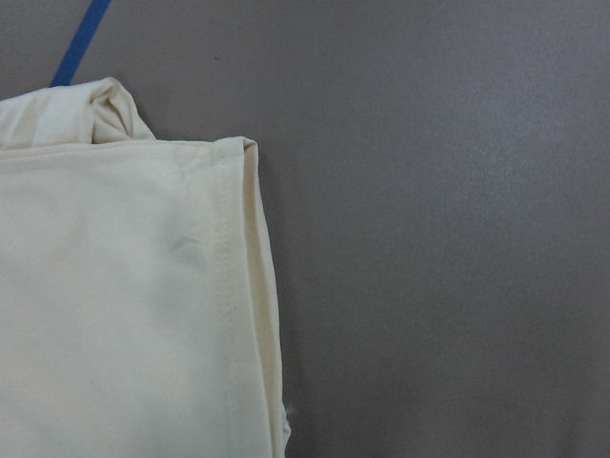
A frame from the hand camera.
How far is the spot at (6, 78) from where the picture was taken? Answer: 237 millimetres
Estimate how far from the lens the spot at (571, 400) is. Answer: 201 millimetres
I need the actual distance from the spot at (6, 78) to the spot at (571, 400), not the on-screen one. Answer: 327 millimetres
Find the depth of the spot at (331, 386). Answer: 207 millimetres
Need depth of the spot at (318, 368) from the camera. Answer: 208 millimetres
